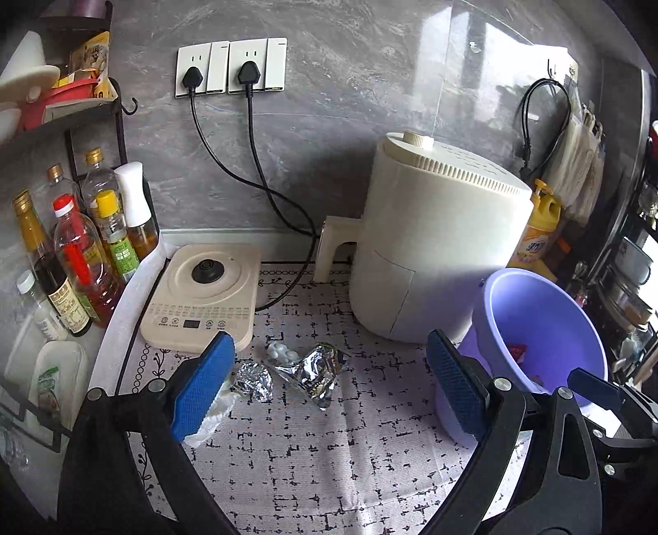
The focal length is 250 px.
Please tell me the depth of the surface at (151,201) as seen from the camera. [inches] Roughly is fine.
It's 14 inches away.
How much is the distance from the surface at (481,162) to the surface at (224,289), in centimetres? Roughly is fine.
~41 centimetres
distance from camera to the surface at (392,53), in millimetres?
287 millimetres or so.
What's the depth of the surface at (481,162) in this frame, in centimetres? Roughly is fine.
Around 27 centimetres.
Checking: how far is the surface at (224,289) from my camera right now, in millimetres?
The surface at (224,289) sits about 362 millimetres away.
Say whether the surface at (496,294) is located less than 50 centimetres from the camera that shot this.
yes
